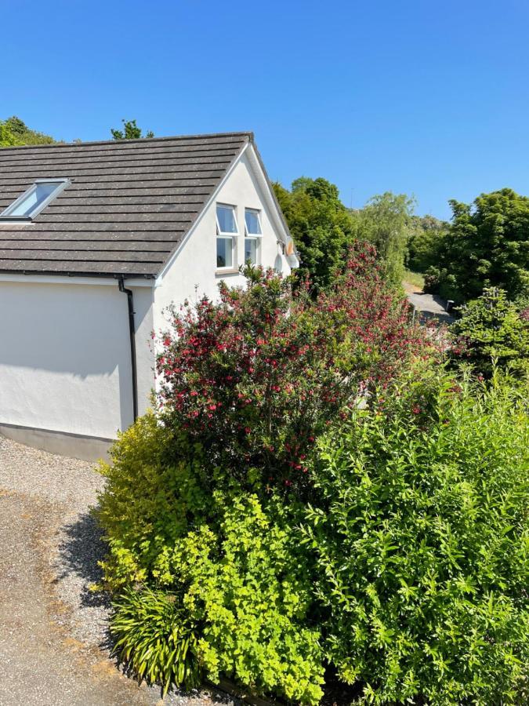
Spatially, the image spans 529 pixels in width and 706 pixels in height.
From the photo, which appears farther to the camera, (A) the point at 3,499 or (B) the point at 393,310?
(B) the point at 393,310

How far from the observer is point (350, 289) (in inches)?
422

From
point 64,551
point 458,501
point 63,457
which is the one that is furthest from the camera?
point 63,457

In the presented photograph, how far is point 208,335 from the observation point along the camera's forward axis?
485cm

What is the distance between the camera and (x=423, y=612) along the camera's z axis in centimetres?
368

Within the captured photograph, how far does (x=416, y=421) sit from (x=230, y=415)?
6.96 ft

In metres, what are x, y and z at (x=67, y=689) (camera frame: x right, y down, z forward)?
(-2.01, 3.41, 4.13)

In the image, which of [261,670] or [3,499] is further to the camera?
[3,499]

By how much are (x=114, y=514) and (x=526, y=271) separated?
101 feet

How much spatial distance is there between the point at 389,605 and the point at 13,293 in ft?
27.7

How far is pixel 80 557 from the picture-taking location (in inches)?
233

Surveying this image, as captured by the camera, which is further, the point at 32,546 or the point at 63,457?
the point at 63,457

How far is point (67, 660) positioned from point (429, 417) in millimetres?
4725

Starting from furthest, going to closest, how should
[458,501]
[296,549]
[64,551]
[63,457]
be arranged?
1. [63,457]
2. [64,551]
3. [296,549]
4. [458,501]

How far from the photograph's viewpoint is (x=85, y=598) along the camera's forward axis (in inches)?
207

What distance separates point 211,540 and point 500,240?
31684 millimetres

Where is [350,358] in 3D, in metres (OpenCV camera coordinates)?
(0.90, 0.06, 4.26)

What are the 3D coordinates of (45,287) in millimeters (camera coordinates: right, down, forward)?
(-4305, -1284, 7984)

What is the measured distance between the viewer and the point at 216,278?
10.1 m

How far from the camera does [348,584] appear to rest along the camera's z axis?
401cm

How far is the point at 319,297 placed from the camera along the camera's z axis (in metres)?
8.62

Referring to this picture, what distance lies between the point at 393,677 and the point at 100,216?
9.12 meters

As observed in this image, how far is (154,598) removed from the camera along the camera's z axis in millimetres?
4785
